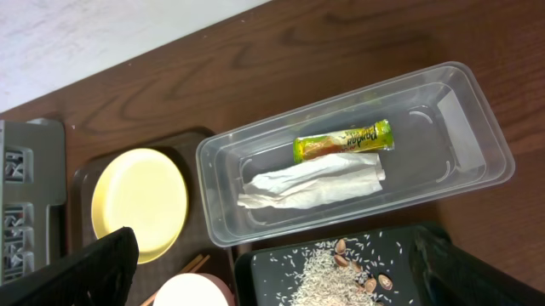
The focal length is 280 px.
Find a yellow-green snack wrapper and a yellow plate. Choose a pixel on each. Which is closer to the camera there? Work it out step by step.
Yellow-green snack wrapper: pixel (368, 138), depth ≈ 36.3 cm
Yellow plate: pixel (140, 192), depth ≈ 47.2 cm
Depths: 36.3 < 47.2
Answer: yellow-green snack wrapper
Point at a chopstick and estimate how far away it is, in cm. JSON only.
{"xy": [196, 263], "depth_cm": 42.0}
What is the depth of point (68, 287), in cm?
6.5
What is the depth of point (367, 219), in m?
0.372
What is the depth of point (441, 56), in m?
0.380
